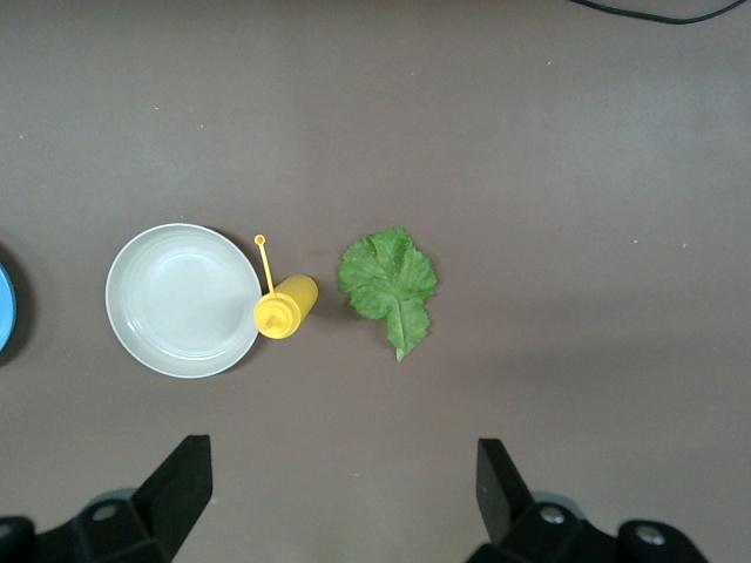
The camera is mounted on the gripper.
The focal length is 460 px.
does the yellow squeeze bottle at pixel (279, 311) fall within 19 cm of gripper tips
no
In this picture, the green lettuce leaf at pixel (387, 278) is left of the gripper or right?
right
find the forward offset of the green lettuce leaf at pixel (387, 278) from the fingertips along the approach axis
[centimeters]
around 40.9 cm
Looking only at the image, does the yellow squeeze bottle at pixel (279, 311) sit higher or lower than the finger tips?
higher
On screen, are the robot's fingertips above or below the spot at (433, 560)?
above
